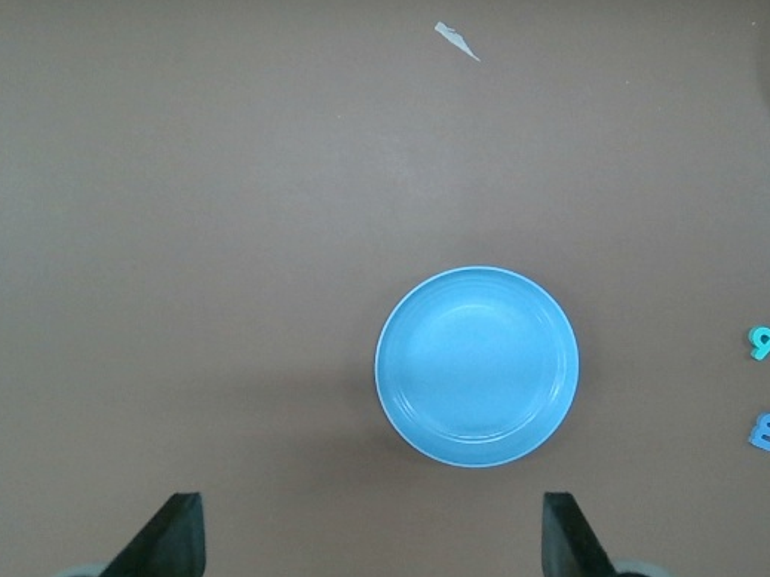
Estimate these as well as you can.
The separation between the fingertips and the blue plate located at (476, 347) measures 0.414 meters.
